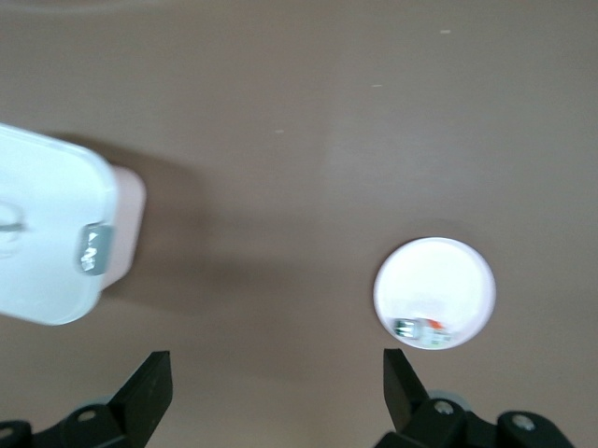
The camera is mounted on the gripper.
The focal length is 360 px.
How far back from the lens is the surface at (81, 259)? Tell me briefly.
That's 45.3 centimeters.

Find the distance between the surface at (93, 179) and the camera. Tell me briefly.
About 44.4 centimeters from the camera.

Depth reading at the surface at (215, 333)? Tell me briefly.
62.0 centimeters from the camera.

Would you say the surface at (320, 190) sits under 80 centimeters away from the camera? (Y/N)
Y

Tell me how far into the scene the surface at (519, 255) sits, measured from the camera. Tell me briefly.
That's 57.7 centimeters.

